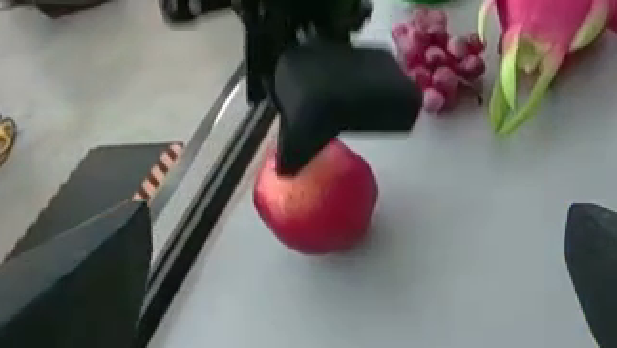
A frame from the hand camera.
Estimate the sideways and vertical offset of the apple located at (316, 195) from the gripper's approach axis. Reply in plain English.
The sideways and vertical offset from the gripper's axis to the apple located at (316, 195) is 0.4 centimeters to the left and 12.3 centimeters down.

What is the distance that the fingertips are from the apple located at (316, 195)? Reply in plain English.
Distance from the claw tips to the apple located at (316, 195) is estimated at 28.4 centimeters.

